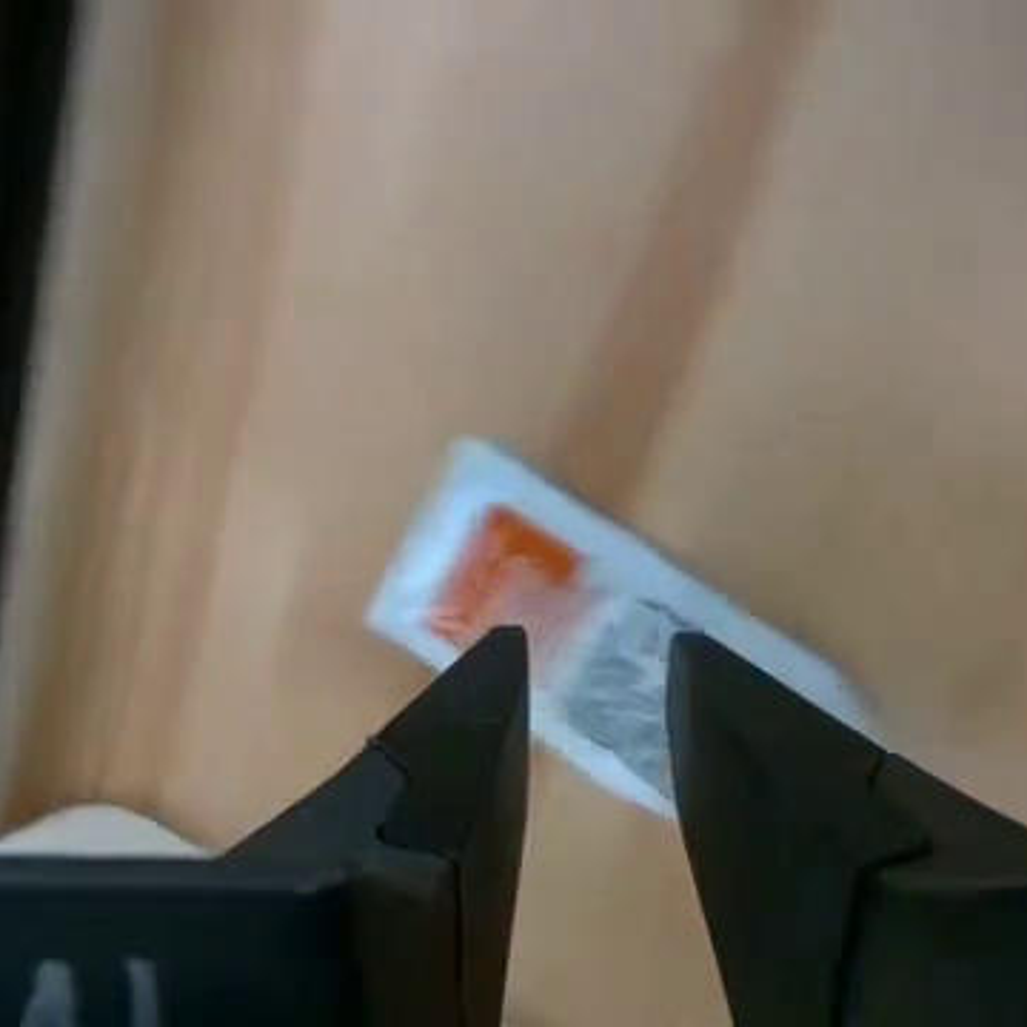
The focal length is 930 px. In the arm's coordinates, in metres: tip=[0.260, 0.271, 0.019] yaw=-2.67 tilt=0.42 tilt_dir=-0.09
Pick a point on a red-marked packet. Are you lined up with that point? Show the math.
Red-marked packet: pixel (566, 629)
Going straight down, the gripper lands at: (633, 662)
Error right in the image ~ -0.009 m
Error up in the image ~ 0.004 m
Image right, in the arm's axes = (cos(yaw), sin(yaw)) = (cos(-2.67), sin(-2.67)) = (-0.891, -0.454)
Image up, in the arm's axes = (-sin(yaw), cos(yaw)) = (0.454, -0.891)
Move = error right * image right + error up * image up = -0.009 * (-0.891, -0.454) + 0.004 * (0.454, -0.891) = (0.010, 0.001) m
Target = tip + move = (0.260, 0.271) + (0.010, 0.001) = (0.270, 0.272) m
Length of the move = sqrt(0.010**2 + 0.001**2) = 0.010 m
Lined up (within 0.02 m)? 0.010 < 0.02, so yes
